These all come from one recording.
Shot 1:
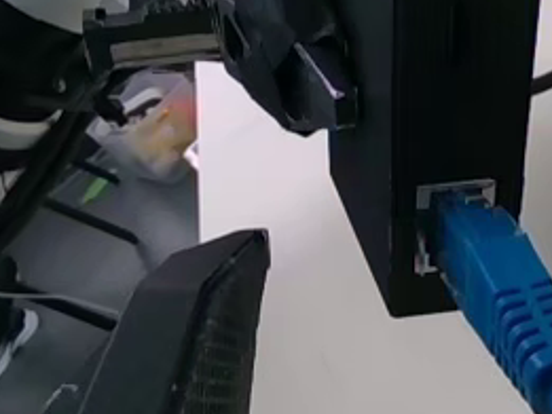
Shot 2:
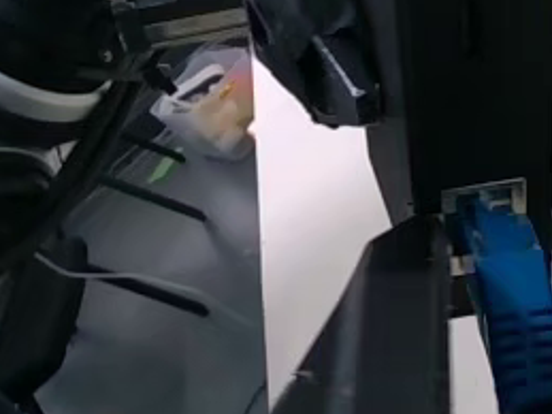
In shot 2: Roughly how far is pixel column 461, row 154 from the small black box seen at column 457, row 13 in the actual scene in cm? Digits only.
1.8

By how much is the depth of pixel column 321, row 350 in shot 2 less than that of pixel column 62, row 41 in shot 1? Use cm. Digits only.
18.1

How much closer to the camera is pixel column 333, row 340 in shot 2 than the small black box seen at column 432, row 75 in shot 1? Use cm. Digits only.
3.6

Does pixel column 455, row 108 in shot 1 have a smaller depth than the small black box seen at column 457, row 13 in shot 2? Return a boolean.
false

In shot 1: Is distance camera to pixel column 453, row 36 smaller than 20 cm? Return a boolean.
true

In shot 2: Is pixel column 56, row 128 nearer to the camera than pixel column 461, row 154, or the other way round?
pixel column 461, row 154

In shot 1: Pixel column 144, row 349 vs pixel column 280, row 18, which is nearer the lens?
pixel column 144, row 349

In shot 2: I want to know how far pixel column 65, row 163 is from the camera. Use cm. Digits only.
29.3

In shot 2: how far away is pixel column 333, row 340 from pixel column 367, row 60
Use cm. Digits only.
4.9

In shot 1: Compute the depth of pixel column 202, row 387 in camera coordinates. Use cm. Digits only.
7.3

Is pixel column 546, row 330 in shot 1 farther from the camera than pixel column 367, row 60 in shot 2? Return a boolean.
false

